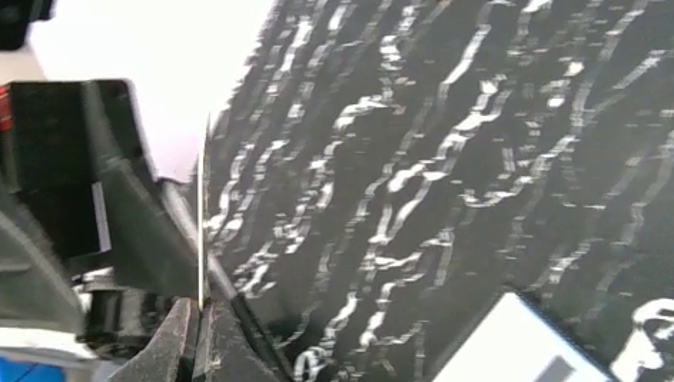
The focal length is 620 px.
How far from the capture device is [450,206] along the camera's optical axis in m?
0.458

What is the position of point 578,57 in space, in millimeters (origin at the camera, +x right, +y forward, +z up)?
(147, 420, 81)

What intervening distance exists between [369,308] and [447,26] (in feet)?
0.758

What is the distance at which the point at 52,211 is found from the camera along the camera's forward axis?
267 millimetres

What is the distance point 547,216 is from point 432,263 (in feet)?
0.286

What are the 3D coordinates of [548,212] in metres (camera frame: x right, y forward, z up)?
(0.125, 0.398, -0.014)

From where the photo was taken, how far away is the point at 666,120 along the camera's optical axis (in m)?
0.366

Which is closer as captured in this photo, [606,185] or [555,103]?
[606,185]

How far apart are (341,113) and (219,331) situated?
490 mm

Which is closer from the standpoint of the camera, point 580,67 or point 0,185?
point 0,185

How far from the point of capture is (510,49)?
46.5cm

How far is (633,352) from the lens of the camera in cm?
33.6

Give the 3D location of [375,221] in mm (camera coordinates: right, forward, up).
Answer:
(29, 510, -25)

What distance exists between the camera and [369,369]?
46.3 centimetres

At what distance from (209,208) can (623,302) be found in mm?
495

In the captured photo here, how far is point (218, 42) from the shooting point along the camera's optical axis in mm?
804

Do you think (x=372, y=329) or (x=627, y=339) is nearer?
(x=627, y=339)

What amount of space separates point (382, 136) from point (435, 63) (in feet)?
0.231

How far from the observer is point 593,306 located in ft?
1.179

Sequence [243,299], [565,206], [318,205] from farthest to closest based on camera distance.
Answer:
[243,299], [318,205], [565,206]

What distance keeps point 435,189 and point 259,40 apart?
386 millimetres

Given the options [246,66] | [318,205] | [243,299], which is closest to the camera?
[318,205]

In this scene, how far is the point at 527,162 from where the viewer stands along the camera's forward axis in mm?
422
